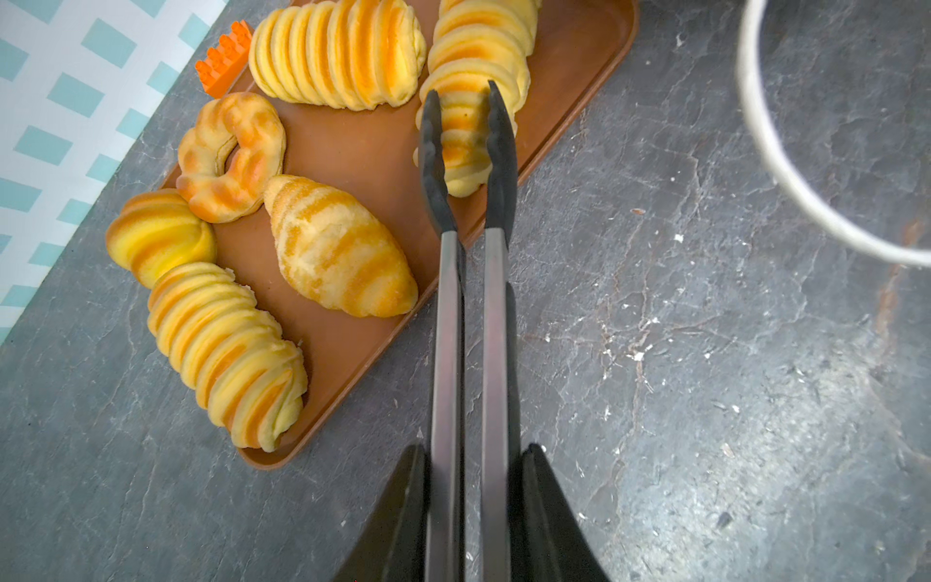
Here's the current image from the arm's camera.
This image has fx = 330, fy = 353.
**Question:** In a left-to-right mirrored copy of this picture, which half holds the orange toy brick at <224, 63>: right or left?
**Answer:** right

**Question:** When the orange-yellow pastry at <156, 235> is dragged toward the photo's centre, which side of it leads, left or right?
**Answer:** right

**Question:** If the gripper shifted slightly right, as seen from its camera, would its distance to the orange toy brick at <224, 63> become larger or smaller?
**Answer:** larger

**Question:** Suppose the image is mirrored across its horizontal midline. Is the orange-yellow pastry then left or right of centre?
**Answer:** left

